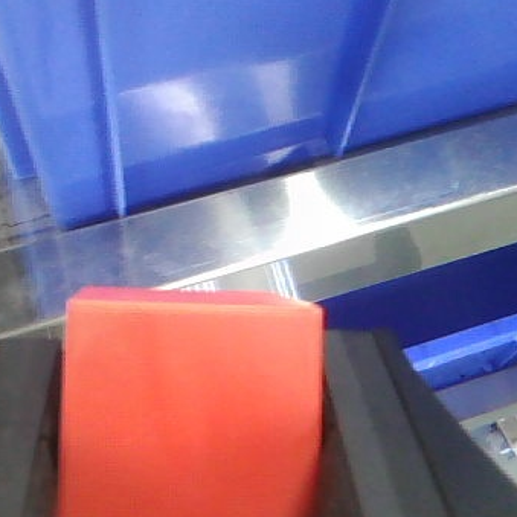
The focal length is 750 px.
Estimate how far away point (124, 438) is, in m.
0.096
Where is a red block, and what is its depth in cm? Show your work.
Position in the image: (191, 404)
Endpoints: (62, 428), (321, 435)
Apparent size = √((321 − 62)² + (435 − 428)²) = 259 px
Real size ≈ 3.3 cm
Depth = focal length × real size / apparent size = 750 × 3.3 / 259 = 9.6 cm
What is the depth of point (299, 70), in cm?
27.6
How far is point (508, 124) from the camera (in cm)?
33.4
